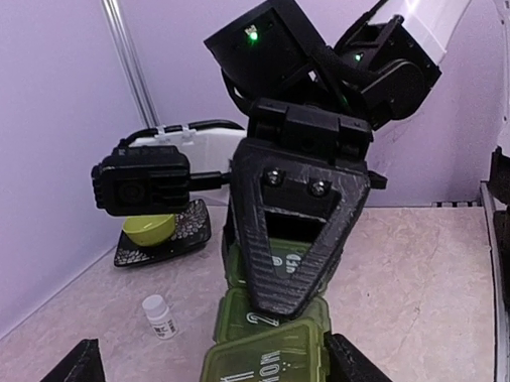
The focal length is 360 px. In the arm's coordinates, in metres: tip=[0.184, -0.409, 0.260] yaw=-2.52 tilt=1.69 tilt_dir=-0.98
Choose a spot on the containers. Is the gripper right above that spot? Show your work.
Containers: pixel (264, 373)
Where the gripper would land: (222, 381)
Gap right in the picture: about 0.013 m
Gap up in the picture: about -0.002 m
Picture right, in the arm's axes = (cos(yaw), sin(yaw)) = (cos(-2.52), sin(-2.52)) = (-0.813, -0.582)
Picture up, in the arm's axes = (-sin(yaw), cos(yaw)) = (0.582, -0.813)
Move = gap right * picture right + gap up * picture up = 0.013 * (-0.813, -0.582) + (-0.002) * (0.582, -0.813) = (-0.012, -0.006) m
Target = tip + move = (0.184, -0.409) + (-0.012, -0.006) = (0.172, -0.415) m
Distance to move = sqrt((-0.012)^2 + (-0.006)^2) = 0.013 m
Lined up (within 0.02 m)? 0.013 < 0.02, so yes
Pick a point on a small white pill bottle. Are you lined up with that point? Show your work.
Small white pill bottle: pixel (158, 316)
Where the gripper would land: (222, 381)
Gap right in the picture: about -0.127 m
Gap up in the picture: about 0.285 m
Picture right, in the arm's axes = (cos(yaw), sin(yaw)) = (cos(-2.52), sin(-2.52)) = (-0.813, -0.582)
Picture up, in the arm's axes = (-sin(yaw), cos(yaw)) = (0.582, -0.813)
Move = gap right * picture right + gap up * picture up = -0.127 * (-0.813, -0.582) + 0.285 * (0.582, -0.813) = (0.269, -0.158) m
Target = tip + move = (0.184, -0.409) + (0.269, -0.158) = (0.453, -0.567) m
Distance to move = sqrt(0.269^2 + (-0.158)^2) = 0.312 m
Lined up (within 0.02 m)? 0.312 >= 0.02, so no
